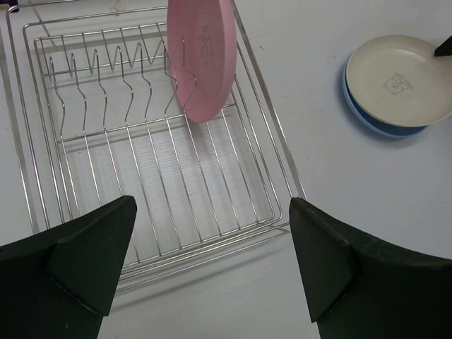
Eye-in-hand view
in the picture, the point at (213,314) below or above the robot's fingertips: below
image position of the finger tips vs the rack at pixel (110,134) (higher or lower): lower
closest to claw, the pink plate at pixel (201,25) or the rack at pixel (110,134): pink plate
